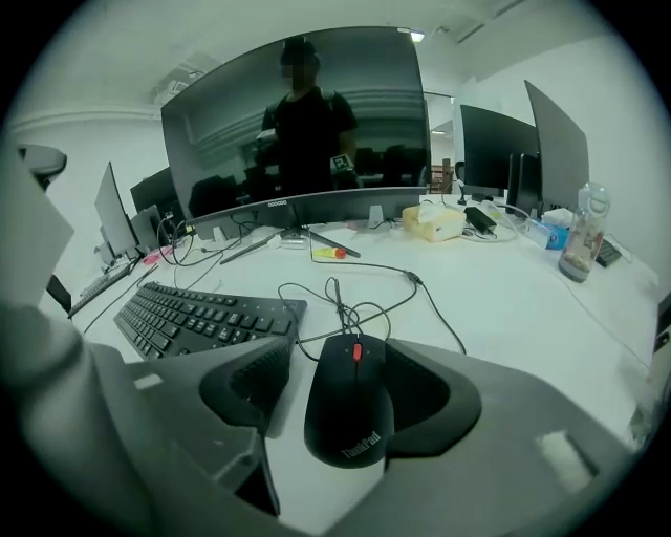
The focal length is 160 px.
The scene depth at the big curved monitor at column 294, row 126 is 22.8 cm.
With the mouse at column 351, row 404 set to zero depth, point column 423, row 269 sits at 16.2 cm.
The camera is separated from point column 417, row 209 by 33.4 cm.
Along the camera's viewing axis, the keyboard at column 199, row 314 is 15.0 cm out.
In this image, the depth of point column 362, row 232 is roughly 38.4 cm.
Point column 413, row 305 appears at a camera distance of 17.8 cm.
